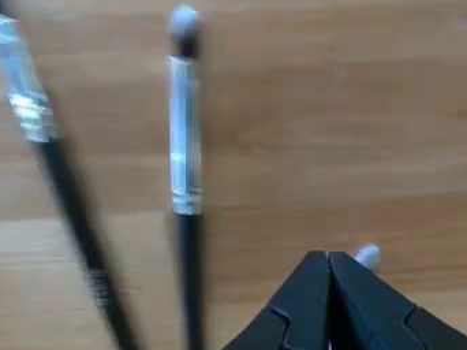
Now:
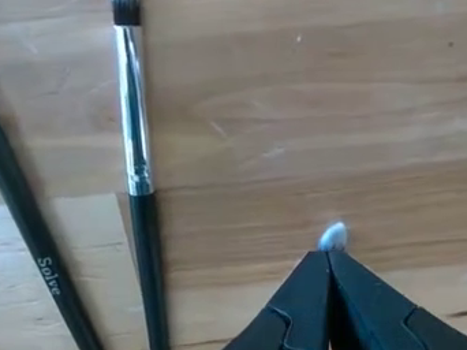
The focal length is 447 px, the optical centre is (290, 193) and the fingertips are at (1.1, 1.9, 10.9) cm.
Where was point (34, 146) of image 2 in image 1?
[92, 166]
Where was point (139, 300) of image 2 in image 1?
[179, 312]
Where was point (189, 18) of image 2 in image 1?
[242, 52]
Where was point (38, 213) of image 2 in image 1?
[90, 228]
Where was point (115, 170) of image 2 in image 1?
[165, 190]
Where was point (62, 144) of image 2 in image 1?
[118, 164]
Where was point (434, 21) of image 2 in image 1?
out of view
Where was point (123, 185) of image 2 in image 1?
[170, 204]
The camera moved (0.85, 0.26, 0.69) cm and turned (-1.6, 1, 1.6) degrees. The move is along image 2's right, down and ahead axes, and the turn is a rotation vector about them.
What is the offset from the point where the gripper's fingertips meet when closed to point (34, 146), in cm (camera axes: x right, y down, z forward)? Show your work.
Match in image 1: (92, 166)
Lens distortion: small
Without the rotation = (92, 166) rotated by (1.6, -1, -1.6) degrees = (81, 159)
Disparity in x = 81 - 34 = 47 px
Pixels from centre = 81 - 290 = -209 px
Depth = (focal length * move right - pixels from centre * move ahead) / disparity = (447 * 0.85 - (-209) * 0.69) / 47 = (379.95 - (-144.21)) / 47 = 524.16 / 47 = 11.2 cm
Right of the camera = (x - centre x) * depth / focal length = (34 - 290) * 11.2 / 447 = -6.4 cm
Down from the camera = (y - centre y) * depth / focal length = (146 - 193) * 11.2 / 447 = -1.2 cm
From the fingertips = (right, down, depth) - fingertips = (-6.4, -1.2, 11.2) - (1.1, 1.9, 10.9) = (-7.5, -3.1, 0.3) cm
Between the fingers? no
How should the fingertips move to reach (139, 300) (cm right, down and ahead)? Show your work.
Match in image 1: (179, 312)
Lens distortion: small
Without the rotation = (179, 312) rotated by (1.6, -1, -1.6) degrees = (175, 302)
Disparity in x = 175 - 139 = 36 px
Pixels from centre = 175 - 290 = -115 px
Depth = (focal length * move right - pixels from centre * move ahead) / disparity = (447 * 0.85 - (-115) * 0.69) / 36 = (379.95 - (-79.35)) / 36 = 459.3 / 36 = 12.8 cm
Right of the camera = (x - centre x) * depth / focal length = (139 - 290) * 12.8 / 447 = -4.3 cm
Down from the camera = (y - centre y) * depth / focal length = (300 - 193) * 12.8 / 447 = 3.1 cm
From the fingertips = (right, down, depth) - fingertips = (-4.3, 3.1, 12.8) - (1.1, 1.9, 10.9) = (-5.4, 1.2, 1.9) cm
Between the fingers? no
